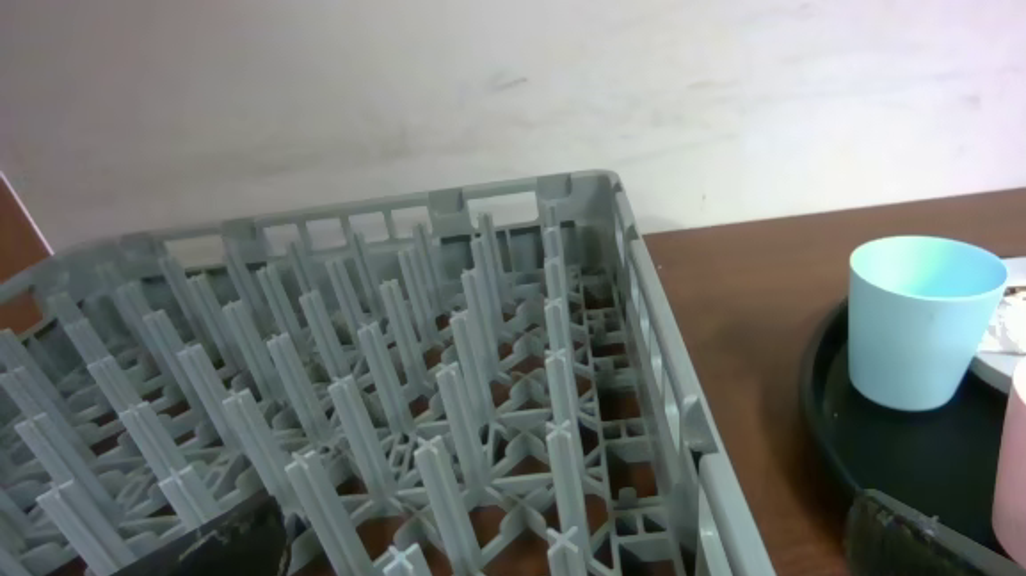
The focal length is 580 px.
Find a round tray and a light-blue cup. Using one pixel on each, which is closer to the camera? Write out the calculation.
Round tray: pixel (921, 456), depth ≈ 31.0 cm
Light-blue cup: pixel (927, 281), depth ≈ 34.2 cm
Comparison: 31.0 < 34.2
Answer: round tray
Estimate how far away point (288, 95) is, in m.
0.547
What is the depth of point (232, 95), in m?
0.546
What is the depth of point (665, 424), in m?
0.264
